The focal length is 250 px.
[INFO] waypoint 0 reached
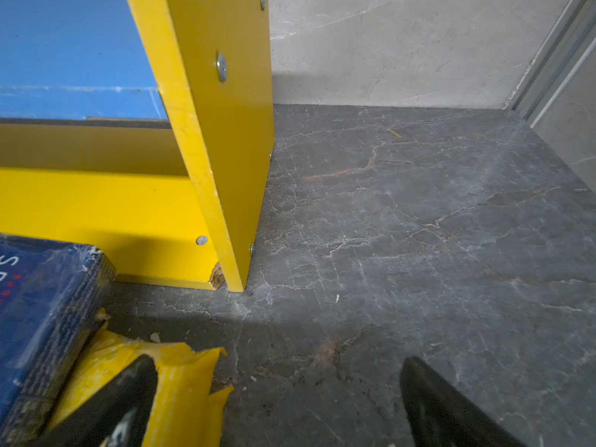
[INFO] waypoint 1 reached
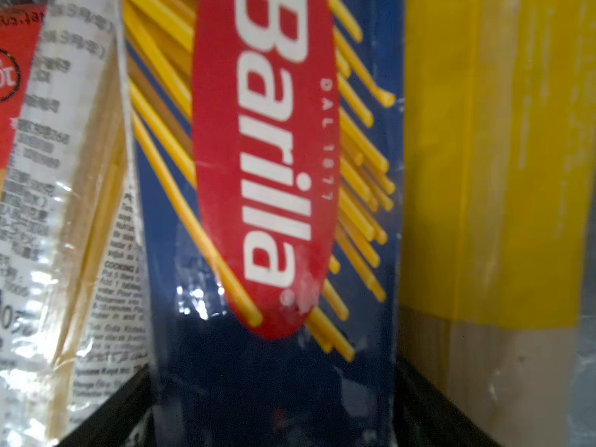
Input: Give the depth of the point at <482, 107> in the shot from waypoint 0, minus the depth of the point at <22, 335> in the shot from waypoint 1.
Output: 34.3 centimetres
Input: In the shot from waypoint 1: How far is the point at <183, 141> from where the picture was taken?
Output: 5.9 centimetres
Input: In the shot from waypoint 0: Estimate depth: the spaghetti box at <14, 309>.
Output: 11.1 centimetres
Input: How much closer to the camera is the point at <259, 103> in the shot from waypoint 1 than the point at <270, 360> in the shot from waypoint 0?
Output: 10.5 centimetres
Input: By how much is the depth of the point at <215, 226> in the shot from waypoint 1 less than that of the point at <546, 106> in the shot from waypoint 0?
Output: 31.8 centimetres
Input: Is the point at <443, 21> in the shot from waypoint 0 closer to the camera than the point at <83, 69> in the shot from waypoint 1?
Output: no
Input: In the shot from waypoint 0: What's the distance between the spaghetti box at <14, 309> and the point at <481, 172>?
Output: 40.1 centimetres
